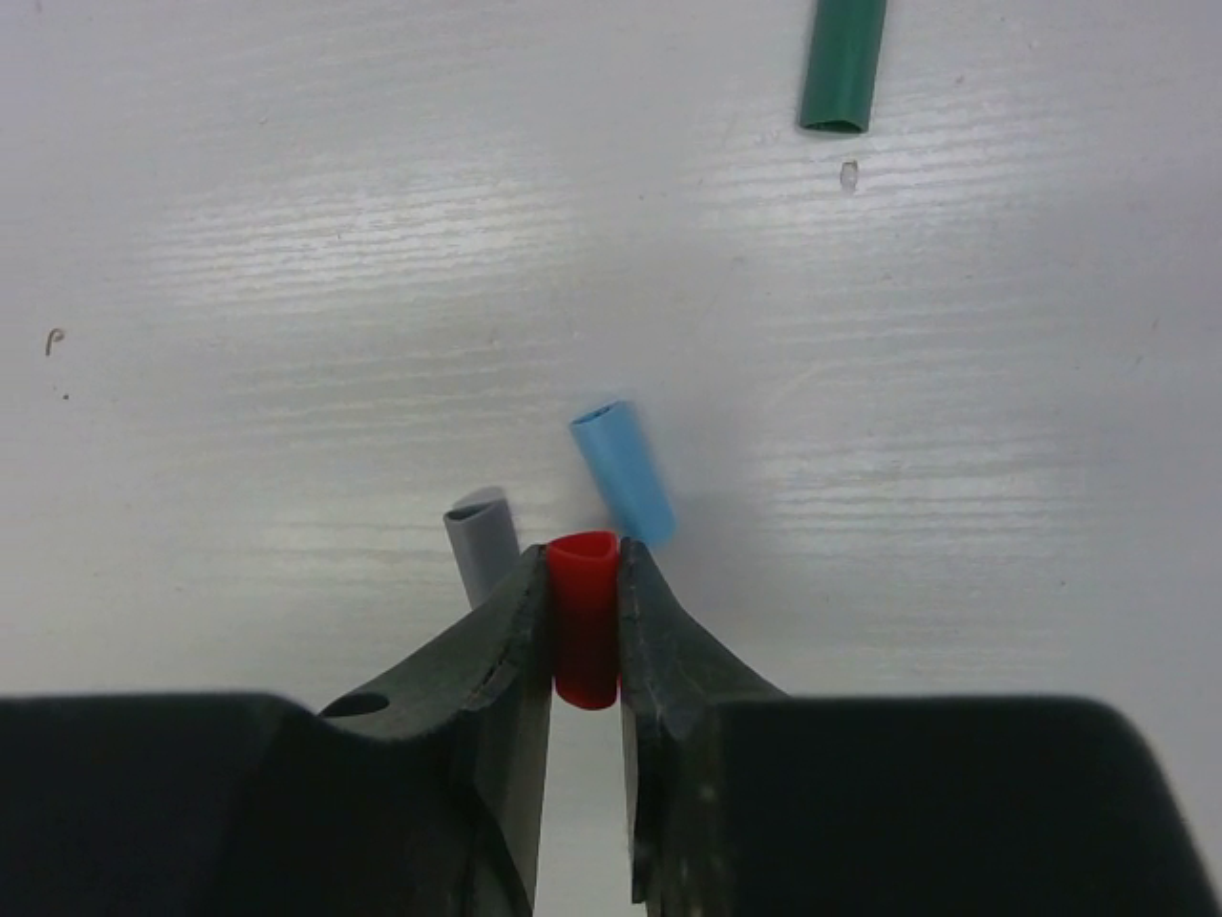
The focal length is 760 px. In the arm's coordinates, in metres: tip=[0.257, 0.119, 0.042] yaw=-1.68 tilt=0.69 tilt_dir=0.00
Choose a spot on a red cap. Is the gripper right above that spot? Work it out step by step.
Red cap: pixel (583, 562)
Going straight down, the gripper lands at: (588, 561)
Gap right in the image ≈ 0.002 m
Gap up in the image ≈ 0.006 m
Image right, in the arm's axes = (cos(yaw), sin(yaw)) = (cos(-1.68), sin(-1.68)) = (-0.109, -0.994)
Image up, in the arm's axes = (-sin(yaw), cos(yaw)) = (0.994, -0.109)
Move = gap right * image right + gap up * image up = 0.002 * (-0.109, -0.994) + 0.006 * (0.994, -0.109) = (0.006, -0.003) m
New position = tip + move = (0.257, 0.119) + (0.006, -0.003) = (0.263, 0.116) m
Length of the move = sqrt(0.006^2 + (-0.003)^2) = 0.007 m
Lined up (within 0.02 m)? 0.007 < 0.02, so yes
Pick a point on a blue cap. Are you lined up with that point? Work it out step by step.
Blue cap: pixel (608, 434)
Going straight down, the gripper lands at: (588, 561)
Gap right in the image ≈ 0.003 m
Gap up in the image ≈ 0.024 m
Image right, in the arm's axes = (cos(yaw), sin(yaw)) = (cos(-1.68), sin(-1.68)) = (-0.109, -0.994)
Image up, in the arm's axes = (-sin(yaw), cos(yaw)) = (0.994, -0.109)
Move = gap right * image right + gap up * image up = 0.003 * (-0.109, -0.994) + 0.024 * (0.994, -0.109) = (0.024, -0.006) m
New position = tip + move = (0.257, 0.119) + (0.024, -0.006) = (0.281, 0.113) m
Length of the move = sqrt(0.024^2 + (-0.006)^2) = 0.025 m
Lined up (within 0.02 m)? 0.025 >= 0.02, so no
